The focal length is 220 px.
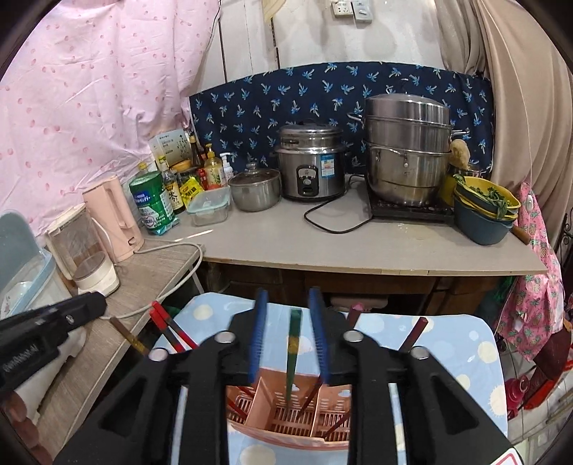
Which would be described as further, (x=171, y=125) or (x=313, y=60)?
(x=171, y=125)

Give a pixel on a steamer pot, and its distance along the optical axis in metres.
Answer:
(408, 143), 0.481 metres

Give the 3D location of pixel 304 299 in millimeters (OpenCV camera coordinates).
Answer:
(57, 210, 769)

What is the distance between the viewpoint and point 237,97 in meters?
0.848

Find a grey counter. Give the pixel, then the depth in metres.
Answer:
(358, 247), 0.528 metres

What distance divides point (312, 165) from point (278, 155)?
13.7 centimetres

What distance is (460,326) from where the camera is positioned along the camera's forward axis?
0.314 metres

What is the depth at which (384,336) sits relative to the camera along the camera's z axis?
34.4 cm

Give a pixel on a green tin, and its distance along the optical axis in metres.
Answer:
[152, 200], 0.632 metres

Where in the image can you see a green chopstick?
[293, 354]

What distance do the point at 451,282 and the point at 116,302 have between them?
3.132 ft

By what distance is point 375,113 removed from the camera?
51.3 centimetres

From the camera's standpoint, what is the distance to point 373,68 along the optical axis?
2.098 feet

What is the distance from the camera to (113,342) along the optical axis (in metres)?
0.297

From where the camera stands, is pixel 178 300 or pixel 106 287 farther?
pixel 178 300

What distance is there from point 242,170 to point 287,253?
0.745 m

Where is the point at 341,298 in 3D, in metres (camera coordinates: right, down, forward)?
(0.189, 0.205, 0.753)

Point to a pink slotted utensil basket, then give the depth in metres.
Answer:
[287, 411], 0.248 metres

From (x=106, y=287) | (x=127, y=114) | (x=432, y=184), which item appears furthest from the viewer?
(x=127, y=114)

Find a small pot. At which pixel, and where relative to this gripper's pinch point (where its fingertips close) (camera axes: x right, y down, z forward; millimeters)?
[254, 186], offset (-110, -213, 577)

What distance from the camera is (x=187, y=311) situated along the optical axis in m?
0.449

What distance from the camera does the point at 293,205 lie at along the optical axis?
2.529 ft

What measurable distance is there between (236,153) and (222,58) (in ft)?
1.823
